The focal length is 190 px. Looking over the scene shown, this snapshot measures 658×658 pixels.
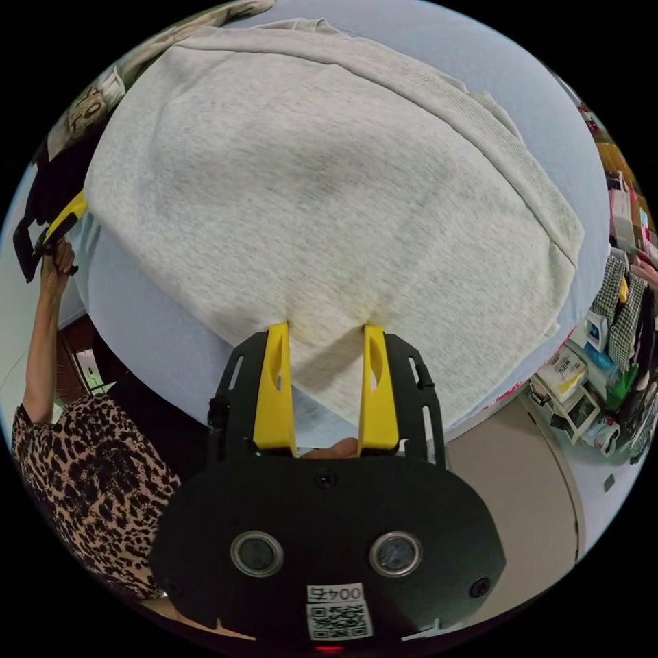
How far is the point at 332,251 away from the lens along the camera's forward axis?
0.452ft

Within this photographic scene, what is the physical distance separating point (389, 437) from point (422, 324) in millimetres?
124

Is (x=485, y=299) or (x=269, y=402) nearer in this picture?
(x=269, y=402)

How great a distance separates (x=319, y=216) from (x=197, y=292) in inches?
5.39

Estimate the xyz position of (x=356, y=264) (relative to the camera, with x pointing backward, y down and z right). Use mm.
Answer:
(-140, -54, 21)

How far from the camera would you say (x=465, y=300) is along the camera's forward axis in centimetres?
14.1

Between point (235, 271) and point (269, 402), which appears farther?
point (235, 271)

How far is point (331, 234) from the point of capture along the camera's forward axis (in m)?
0.13

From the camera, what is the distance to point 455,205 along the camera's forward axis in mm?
102

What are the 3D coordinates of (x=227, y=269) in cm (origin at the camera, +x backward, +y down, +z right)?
(-15.0, -6.0, -9.1)

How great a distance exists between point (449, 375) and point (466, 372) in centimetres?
1.9

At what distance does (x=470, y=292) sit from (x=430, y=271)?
0.04 metres

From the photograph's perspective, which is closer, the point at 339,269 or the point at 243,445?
the point at 243,445

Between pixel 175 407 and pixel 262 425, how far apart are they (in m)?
0.48

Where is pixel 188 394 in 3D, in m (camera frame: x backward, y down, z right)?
(-0.303, 0.114, -0.273)

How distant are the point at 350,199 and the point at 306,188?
0.03 meters

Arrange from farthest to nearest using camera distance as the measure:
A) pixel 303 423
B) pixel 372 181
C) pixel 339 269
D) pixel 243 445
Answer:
pixel 303 423
pixel 339 269
pixel 372 181
pixel 243 445

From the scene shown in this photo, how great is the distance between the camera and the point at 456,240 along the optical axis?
11.7 cm

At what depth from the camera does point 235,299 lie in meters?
0.16

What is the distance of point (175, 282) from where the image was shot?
15.9 cm

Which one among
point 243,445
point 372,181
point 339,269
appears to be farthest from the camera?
point 339,269

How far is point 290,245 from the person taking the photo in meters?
0.14

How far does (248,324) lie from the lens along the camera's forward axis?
176 mm
